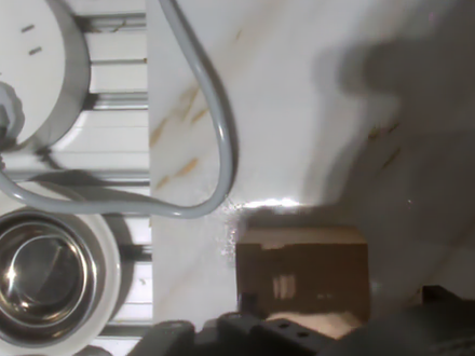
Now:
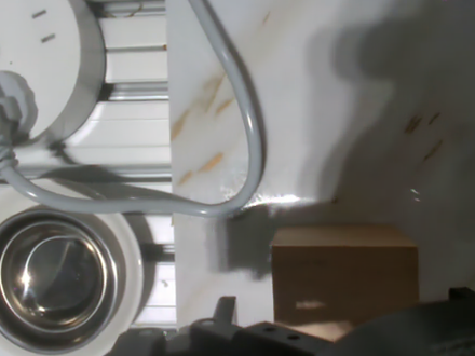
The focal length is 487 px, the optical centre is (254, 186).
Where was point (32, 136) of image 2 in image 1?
[19, 141]
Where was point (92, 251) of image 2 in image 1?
[74, 251]
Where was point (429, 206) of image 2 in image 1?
[388, 210]
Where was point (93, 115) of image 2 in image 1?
[77, 123]
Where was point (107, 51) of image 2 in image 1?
[91, 63]
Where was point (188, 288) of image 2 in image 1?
[164, 286]
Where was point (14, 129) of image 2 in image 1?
[2, 135]
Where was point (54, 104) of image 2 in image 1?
[40, 112]
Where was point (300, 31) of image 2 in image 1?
[270, 47]
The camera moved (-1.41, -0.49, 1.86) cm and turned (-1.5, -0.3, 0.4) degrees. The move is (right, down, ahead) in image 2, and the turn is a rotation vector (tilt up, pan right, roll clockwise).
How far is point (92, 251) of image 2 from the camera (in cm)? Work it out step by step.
In image 1: (74, 251)
Lens distortion: small
Corrected for the turn = (74, 251) rotated by (1.5, 0.3, -0.4) degrees = (78, 239)
Disparity in x = 78 − 92 = -14 px
Pixels from centre = 78 − 254 = -176 px
Depth = (focal length × move right − pixels from centre × move ahead) ÷ disparity = (487 × (-1.41) − (-176) × 1.86) ÷ (-14) = (-686.67 − (-327.36)) ÷ (-14) = -359.31 ÷ (-14) = 25.7 cm
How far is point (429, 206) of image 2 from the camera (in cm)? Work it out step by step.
In image 1: (388, 210)
Lens distortion: small
Corrected for the turn = (388, 210) rotated by (1.5, 0.3, -0.4) degrees = (391, 196)
Disparity in x = 391 − 429 = -38 px
Pixels from centre = 391 − 254 = 137 px
Depth = (focal length × move right − pixels from centre × move ahead) ÷ disparity = (487 × (-1.41) − 137 × 1.86) ÷ (-38) = (-686.67 − 254.82) ÷ (-38) = -941.49 ÷ (-38) = 24.8 cm
